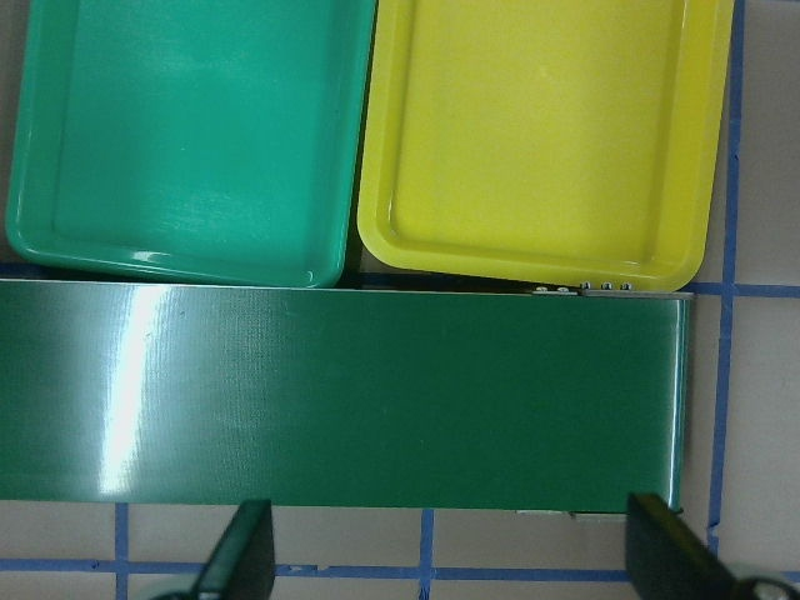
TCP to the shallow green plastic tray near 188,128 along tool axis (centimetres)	31.0
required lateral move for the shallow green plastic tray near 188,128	left
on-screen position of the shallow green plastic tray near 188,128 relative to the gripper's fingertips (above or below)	above
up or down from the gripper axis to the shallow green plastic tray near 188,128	up
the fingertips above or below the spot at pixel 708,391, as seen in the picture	below
